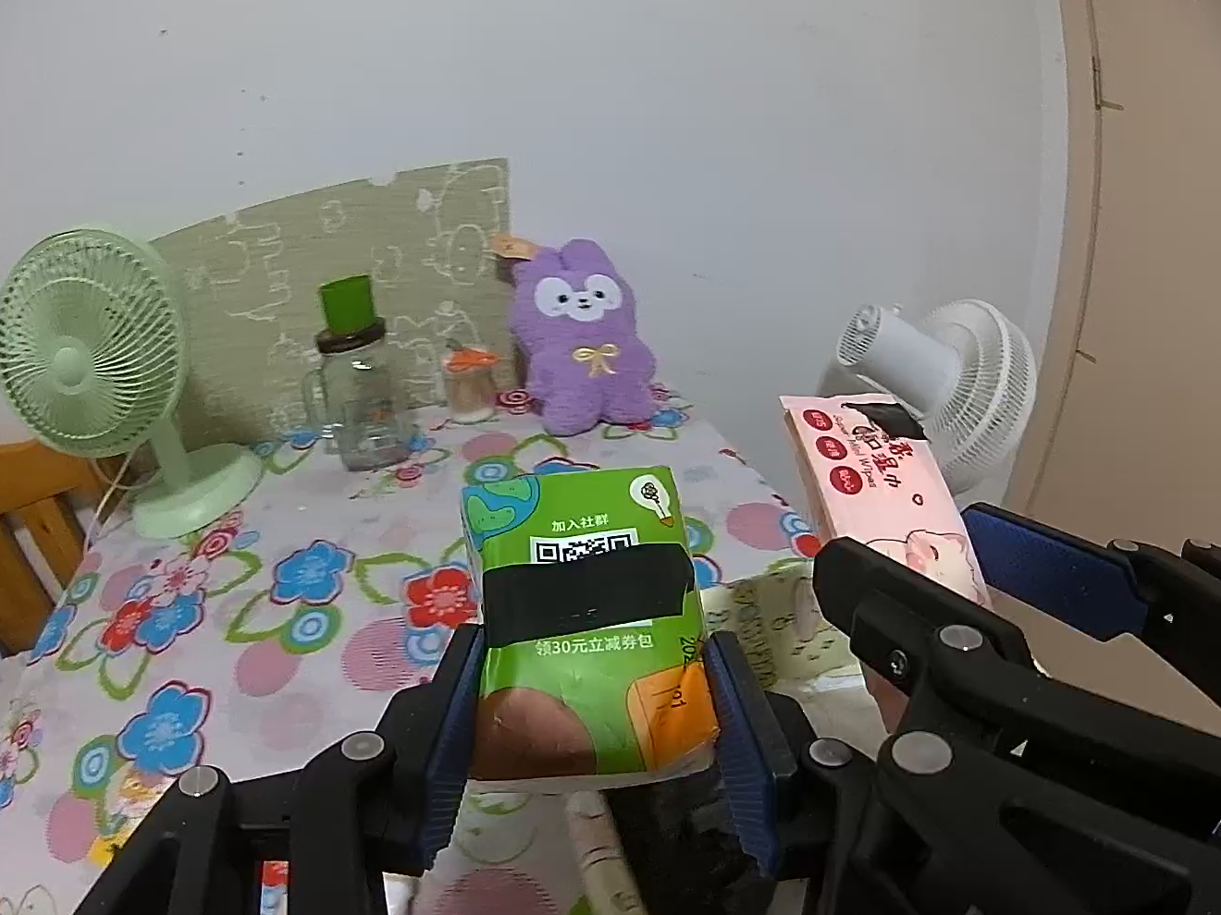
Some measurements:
### In comparison to the flowered cloth near x=259, y=638, how is the green pack near x=619, y=696 placed relative to the camera: closer or farther?
closer

### Is the purple plush narrow enough for the robot's fingers, which open to 2 inches? Return a boolean.
false

### Is the green pack near x=619, y=696 on the right-hand or left-hand side of the pink pack near x=875, y=487 in this picture?
left

